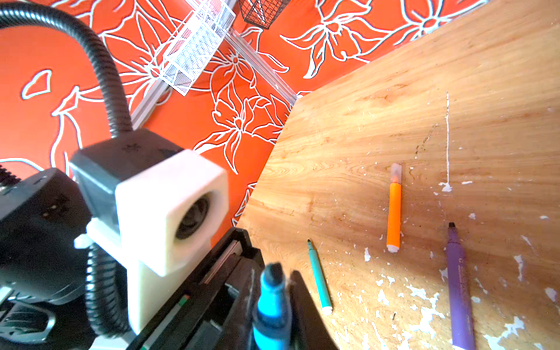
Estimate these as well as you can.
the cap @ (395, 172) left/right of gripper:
Right.
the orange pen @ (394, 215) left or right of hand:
Right.
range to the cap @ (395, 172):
32.1 centimeters.
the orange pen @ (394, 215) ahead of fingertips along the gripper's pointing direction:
16.5 centimeters.
